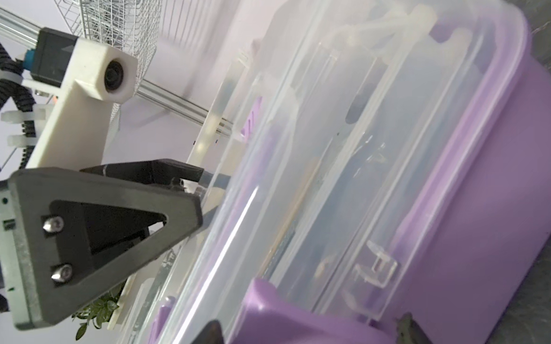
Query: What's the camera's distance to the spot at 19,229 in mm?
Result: 150 mm.
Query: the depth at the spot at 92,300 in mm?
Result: 158 mm.
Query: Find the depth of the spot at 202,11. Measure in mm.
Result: 587 mm.
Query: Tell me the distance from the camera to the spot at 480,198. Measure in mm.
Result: 106 mm.
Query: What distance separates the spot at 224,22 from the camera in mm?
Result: 591 mm.
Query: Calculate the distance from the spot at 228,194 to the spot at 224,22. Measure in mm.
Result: 546 mm.
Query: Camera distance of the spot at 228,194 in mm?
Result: 120 mm.
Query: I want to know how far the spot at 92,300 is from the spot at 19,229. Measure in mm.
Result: 42 mm.
